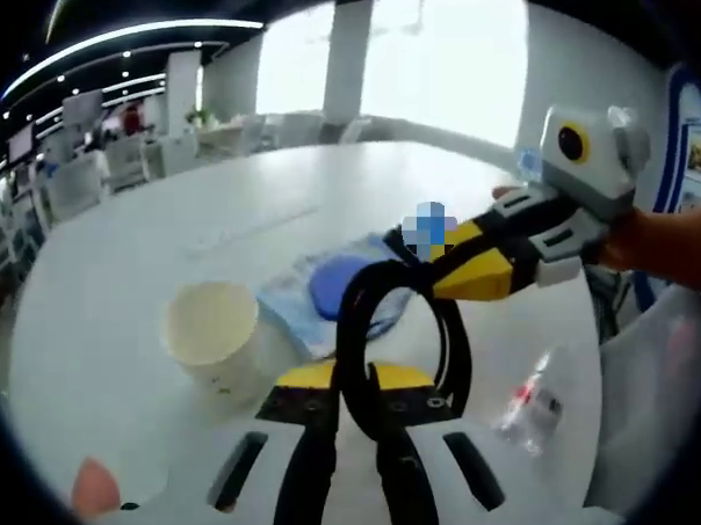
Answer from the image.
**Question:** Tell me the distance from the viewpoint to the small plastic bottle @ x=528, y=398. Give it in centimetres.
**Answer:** 12.5cm

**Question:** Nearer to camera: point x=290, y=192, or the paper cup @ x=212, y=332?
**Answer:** the paper cup @ x=212, y=332

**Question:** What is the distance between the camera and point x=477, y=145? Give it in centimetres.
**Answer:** 190.0cm

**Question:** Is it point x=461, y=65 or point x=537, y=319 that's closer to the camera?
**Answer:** point x=537, y=319

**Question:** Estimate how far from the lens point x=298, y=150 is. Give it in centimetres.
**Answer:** 102.4cm

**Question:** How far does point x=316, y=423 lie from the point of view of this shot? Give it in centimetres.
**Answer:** 6.1cm

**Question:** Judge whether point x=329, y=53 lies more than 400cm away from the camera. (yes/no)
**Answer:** no

